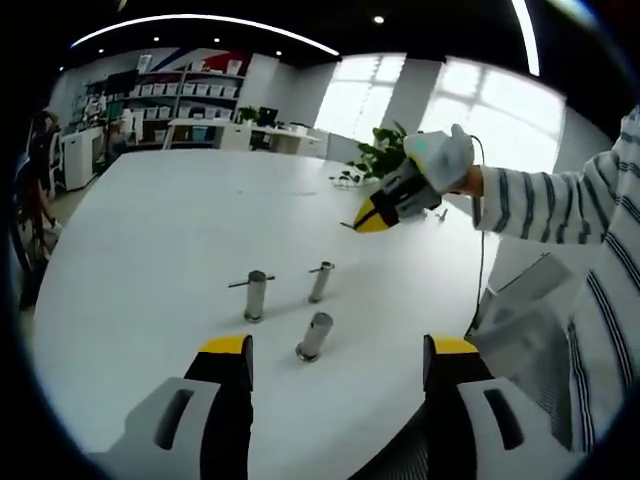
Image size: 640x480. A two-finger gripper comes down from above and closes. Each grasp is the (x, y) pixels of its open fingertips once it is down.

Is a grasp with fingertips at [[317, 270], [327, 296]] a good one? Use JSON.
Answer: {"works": true}

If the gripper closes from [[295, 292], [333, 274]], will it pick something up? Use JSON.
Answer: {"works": true}

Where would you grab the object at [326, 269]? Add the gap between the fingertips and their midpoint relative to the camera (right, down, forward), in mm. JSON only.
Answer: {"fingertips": [[307, 274], [332, 292]], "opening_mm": 42, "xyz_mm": [-20, 50, 276]}

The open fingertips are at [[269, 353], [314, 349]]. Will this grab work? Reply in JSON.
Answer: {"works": false, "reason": "finger_hits_object"}

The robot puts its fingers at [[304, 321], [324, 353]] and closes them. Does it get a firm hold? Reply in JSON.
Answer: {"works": true}

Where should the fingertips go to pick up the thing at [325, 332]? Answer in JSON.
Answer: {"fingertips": [[296, 328], [333, 345]]}

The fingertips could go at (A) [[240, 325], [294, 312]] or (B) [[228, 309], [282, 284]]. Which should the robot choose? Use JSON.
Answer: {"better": "B", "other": "misses"}

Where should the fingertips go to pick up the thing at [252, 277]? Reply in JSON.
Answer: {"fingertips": [[241, 288], [269, 304]]}

